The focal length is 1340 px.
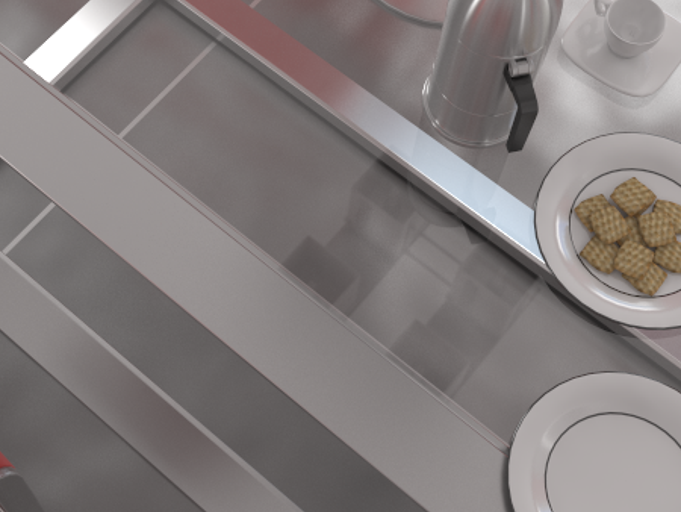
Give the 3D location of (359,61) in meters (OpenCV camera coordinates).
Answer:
(0.02, -0.21, 1.46)

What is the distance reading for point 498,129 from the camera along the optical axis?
1401mm

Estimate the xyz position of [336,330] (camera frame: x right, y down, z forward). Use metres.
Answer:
(0.00, 0.07, 1.34)

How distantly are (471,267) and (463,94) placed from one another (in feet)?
0.57

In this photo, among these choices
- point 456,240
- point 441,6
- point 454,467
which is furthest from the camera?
point 441,6

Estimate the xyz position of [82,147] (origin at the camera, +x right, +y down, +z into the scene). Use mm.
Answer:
(-273, -114, 1399)

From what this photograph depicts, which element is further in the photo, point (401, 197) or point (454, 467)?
point (401, 197)

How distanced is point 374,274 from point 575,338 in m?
0.20

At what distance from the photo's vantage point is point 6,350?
235 centimetres

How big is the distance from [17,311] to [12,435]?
0.71 feet

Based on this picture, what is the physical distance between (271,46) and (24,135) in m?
0.29

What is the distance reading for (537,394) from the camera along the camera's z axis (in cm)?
133

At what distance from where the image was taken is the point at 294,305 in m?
1.35

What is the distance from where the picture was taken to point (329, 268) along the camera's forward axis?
136 centimetres

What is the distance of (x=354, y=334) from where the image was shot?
4.40ft

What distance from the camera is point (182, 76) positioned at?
1.44 m

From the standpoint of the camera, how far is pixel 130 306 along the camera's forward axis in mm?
2391

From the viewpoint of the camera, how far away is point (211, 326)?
1333mm

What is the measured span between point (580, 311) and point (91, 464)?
1.17 metres

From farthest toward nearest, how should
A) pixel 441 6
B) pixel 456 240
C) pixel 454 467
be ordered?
pixel 441 6 > pixel 456 240 > pixel 454 467

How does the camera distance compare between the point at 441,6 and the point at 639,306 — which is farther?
the point at 441,6

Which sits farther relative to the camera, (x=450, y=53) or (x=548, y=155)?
(x=548, y=155)

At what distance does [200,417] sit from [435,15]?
106cm
